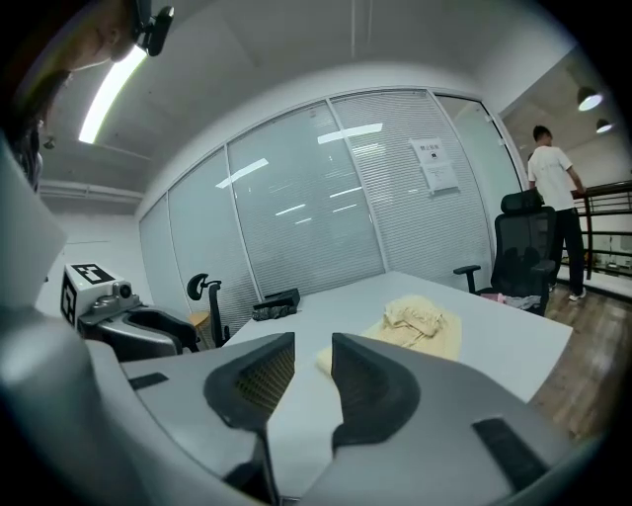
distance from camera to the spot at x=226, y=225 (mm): 1237
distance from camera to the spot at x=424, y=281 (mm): 652
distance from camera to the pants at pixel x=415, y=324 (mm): 329
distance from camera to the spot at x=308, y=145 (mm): 1066
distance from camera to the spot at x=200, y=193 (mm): 1261
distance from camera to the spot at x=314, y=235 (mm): 1126
